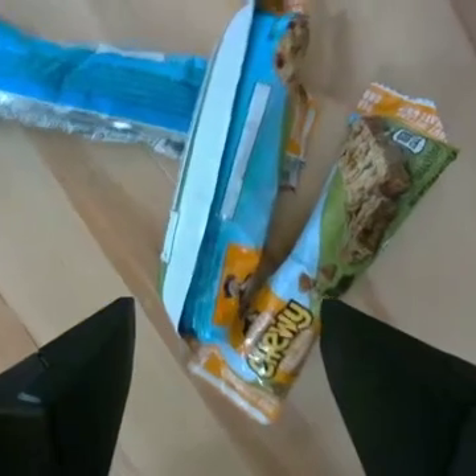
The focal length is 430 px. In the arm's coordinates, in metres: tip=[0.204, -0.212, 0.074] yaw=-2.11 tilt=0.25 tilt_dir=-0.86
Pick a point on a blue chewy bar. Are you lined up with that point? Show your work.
Blue chewy bar: pixel (233, 265)
Spot straight below the gripper: (207, 280)
Error right in the image ≈ 0.009 m
Error up in the image ≈ 0.006 m
Image right, in the arm's axes = (cos(yaw), sin(yaw)) = (cos(-2.11), sin(-2.11)) = (-0.513, -0.858)
Image up, in the arm's axes = (-sin(yaw), cos(yaw)) = (0.858, -0.513)
Move = error right · image right + error up · image up = 0.009 · (-0.513, -0.858) + 0.006 · (0.858, -0.513) = (0.001, -0.011) m
New position = tip + move = (0.204, -0.212) + (0.001, -0.011) = (0.205, -0.223) m
Length of the move = √(0.001² + (-0.011)²) = 0.011 m
Lined up (within 0.02 m)? 0.011 < 0.02, so yes
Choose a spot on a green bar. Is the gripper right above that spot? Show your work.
Green bar: pixel (377, 198)
Spot straight below the gripper: (207, 280)
Error right in the image ≈ 0.062 m
Error up in the image ≈ 0.028 m
Image right, in the arm's axes = (cos(yaw), sin(yaw)) = (cos(-2.11), sin(-2.11)) = (-0.513, -0.858)
Image up, in the arm's axes = (-sin(yaw), cos(yaw)) = (0.858, -0.513)
Move = error right · image right + error up · image up = 0.062 · (-0.513, -0.858) + 0.028 · (0.858, -0.513) = (-0.008, -0.068) m
New position = tip + move = (0.204, -0.212) + (-0.008, -0.068) = (0.196, -0.280) m
Length of the move = √((-0.008)² + (-0.068)²) = 0.068 m
Lined up (within 0.02 m)? 0.068 ≥ 0.02, so no
